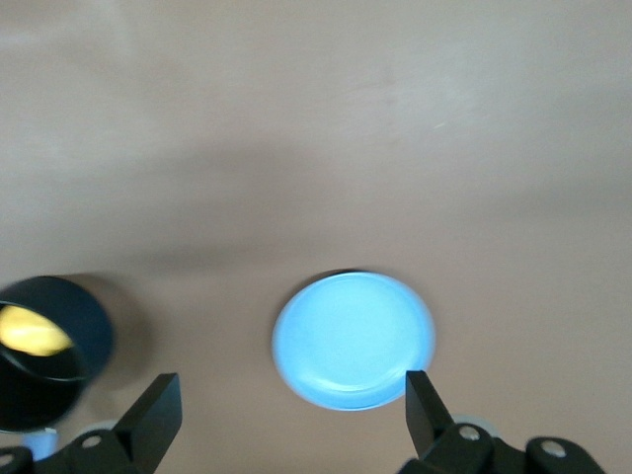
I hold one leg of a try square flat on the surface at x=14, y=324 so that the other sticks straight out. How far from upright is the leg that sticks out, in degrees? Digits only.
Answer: 3
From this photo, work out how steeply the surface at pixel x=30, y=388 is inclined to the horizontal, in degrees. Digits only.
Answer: 71
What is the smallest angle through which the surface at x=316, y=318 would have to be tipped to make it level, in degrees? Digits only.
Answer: 5
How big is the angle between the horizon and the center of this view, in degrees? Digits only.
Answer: 75
